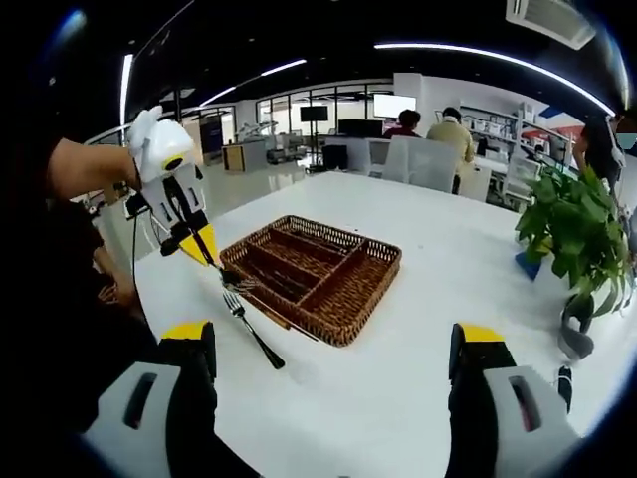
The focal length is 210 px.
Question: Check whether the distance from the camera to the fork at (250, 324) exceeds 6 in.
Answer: Yep.

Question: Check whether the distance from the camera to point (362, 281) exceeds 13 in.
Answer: Yep.

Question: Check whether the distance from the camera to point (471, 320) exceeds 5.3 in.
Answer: Yep.

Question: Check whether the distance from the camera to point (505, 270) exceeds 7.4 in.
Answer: Yep.

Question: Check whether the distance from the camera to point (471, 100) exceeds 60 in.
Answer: Yep.

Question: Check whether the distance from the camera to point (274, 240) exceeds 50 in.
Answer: Nope.

